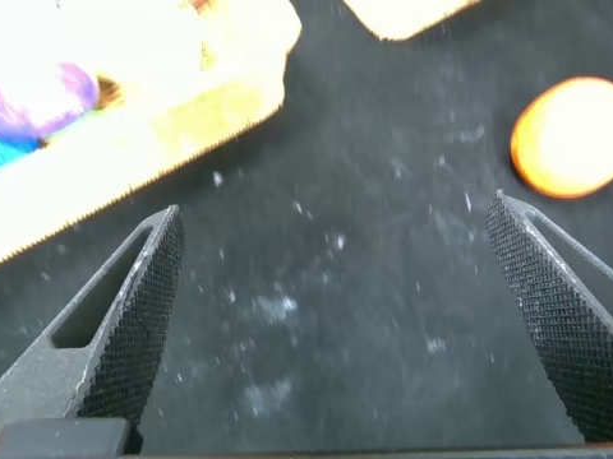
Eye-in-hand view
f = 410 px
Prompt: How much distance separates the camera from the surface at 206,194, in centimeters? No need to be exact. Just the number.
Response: 26

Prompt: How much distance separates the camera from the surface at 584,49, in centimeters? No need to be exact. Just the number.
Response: 37

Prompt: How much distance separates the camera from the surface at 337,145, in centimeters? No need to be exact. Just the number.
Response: 29

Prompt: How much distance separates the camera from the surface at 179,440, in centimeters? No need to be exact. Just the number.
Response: 22

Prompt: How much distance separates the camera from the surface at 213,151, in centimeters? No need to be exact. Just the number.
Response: 28

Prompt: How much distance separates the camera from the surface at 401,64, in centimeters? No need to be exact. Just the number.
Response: 33

